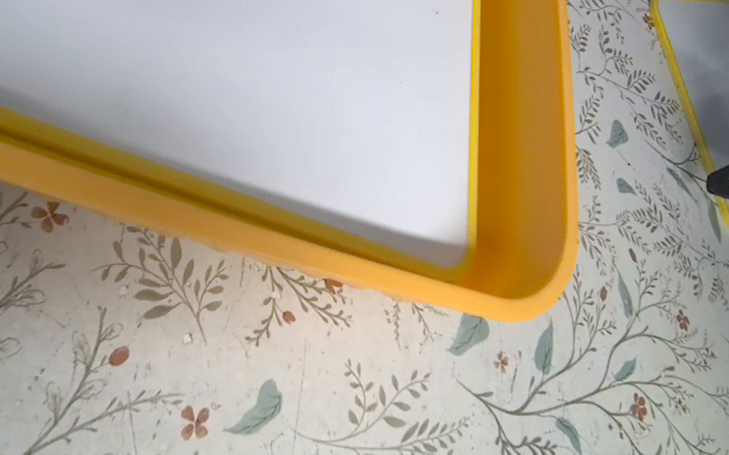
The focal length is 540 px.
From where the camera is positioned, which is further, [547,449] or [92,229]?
[547,449]

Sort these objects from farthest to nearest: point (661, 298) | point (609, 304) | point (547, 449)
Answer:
point (661, 298), point (609, 304), point (547, 449)

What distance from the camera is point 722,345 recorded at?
470mm

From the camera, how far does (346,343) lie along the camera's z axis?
25.6cm

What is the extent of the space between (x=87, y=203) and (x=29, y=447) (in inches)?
3.73

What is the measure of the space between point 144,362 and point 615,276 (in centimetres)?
32.2

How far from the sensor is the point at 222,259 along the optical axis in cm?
22.4

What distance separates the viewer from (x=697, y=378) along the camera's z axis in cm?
43.7

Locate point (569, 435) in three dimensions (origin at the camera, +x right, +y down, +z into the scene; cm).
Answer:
(11.1, 10.9, 34.0)

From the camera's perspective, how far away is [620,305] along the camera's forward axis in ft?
1.312

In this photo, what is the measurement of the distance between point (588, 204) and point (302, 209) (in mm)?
257

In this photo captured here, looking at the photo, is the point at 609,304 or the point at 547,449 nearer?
the point at 547,449

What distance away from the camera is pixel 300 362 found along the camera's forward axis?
239 mm

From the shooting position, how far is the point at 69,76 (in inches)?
6.40

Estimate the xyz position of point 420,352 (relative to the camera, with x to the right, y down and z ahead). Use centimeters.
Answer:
(2.5, 5.7, 28.3)

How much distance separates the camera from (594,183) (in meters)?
0.413

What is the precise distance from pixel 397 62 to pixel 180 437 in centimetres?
18.1

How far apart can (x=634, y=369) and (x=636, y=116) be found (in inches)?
7.48

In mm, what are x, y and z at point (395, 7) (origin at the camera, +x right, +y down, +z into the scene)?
(13, -102, 266)

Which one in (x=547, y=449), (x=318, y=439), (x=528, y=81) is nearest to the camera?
(x=318, y=439)

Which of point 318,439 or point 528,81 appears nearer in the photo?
point 318,439

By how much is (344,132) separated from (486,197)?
8.3 centimetres

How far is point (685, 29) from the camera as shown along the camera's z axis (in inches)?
21.95
